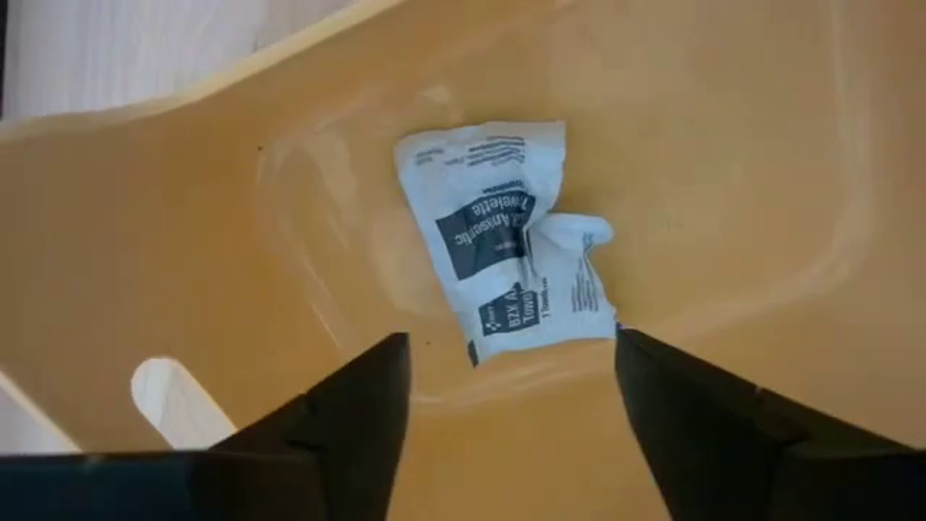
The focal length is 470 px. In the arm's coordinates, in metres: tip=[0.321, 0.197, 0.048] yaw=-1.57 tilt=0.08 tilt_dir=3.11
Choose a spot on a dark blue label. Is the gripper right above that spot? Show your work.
Dark blue label: at (505, 238)
Going straight down, the gripper lands at: (500, 277)
Error right in the image ≈ 0.001 m
Error up in the image ≈ 0.012 m
Image right, in the arm's axes = (cos(yaw), sin(yaw)) = (cos(-1.57), sin(-1.57)) = (0.001, -1.000)
Image up, in the arm's axes = (-sin(yaw), cos(yaw)) = (1.000, 0.001)
Move = error right * image right + error up * image up = 0.001 * (0.001, -1.000) + 0.012 * (1.000, 0.001) = (0.012, -0.001) m
New position = tip + move = (0.321, 0.197) + (0.012, -0.001) = (0.333, 0.196) m
Distance to move = sqrt(0.012^2 + (-0.001)^2) = 0.012 m
Lined up (within 0.02 m)? 0.012 < 0.02, so yes
